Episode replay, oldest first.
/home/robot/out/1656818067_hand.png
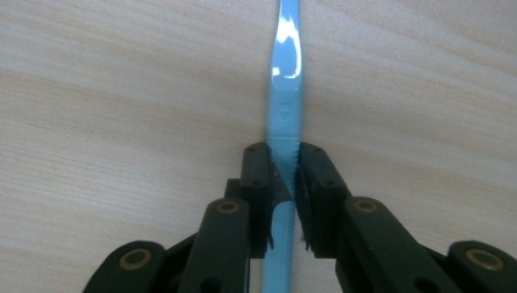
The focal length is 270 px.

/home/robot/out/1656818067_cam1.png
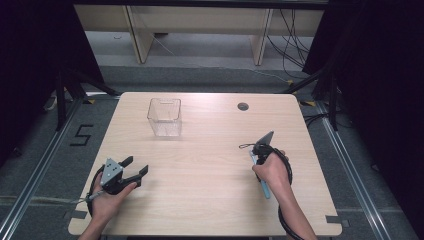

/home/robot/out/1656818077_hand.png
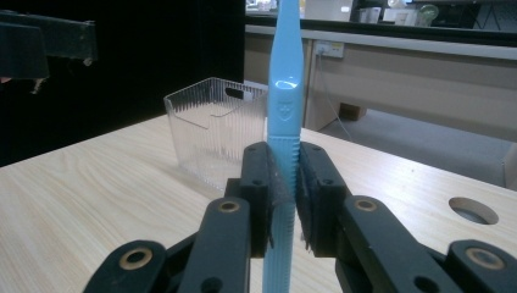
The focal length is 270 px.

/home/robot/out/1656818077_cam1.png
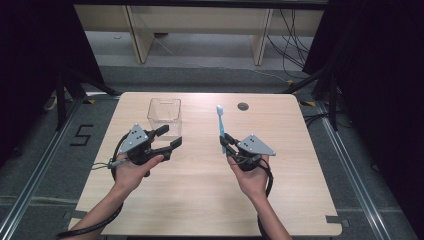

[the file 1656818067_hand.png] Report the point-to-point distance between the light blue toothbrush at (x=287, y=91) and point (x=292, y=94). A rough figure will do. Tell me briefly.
About 2 millimeters apart.

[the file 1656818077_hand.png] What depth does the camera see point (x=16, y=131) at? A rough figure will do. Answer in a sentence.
It's roughly 706 millimeters from the lens.

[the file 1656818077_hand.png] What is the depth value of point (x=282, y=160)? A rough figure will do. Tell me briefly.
Roughly 86 millimeters.

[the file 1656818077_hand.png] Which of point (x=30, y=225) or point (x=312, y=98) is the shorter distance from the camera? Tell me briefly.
Point (x=30, y=225), I think.

